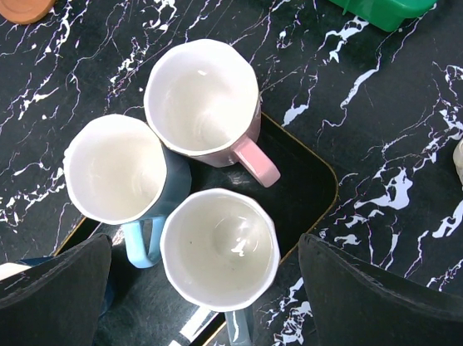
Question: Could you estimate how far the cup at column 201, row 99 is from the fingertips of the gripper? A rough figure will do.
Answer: The Euclidean distance from the gripper fingertips to the cup at column 201, row 99 is 19 cm.

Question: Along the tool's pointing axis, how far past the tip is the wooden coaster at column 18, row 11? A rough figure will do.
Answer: In the gripper's forward direction, the gap from the tips to the wooden coaster at column 18, row 11 measures 35 cm.

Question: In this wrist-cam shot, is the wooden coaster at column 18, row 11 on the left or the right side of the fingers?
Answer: The side of the gripper that the wooden coaster at column 18, row 11 is on is the left.

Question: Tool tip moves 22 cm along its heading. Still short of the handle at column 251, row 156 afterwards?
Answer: no

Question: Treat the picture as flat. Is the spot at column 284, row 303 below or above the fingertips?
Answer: In the picture, the spot at column 284, row 303 is below the fingertips.

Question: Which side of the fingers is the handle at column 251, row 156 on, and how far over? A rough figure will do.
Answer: The side-to-side move that centers the gripper on the handle at column 251, row 156 is 3 cm right.

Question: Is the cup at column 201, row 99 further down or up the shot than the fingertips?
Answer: The cup at column 201, row 99 is further up in the shot.

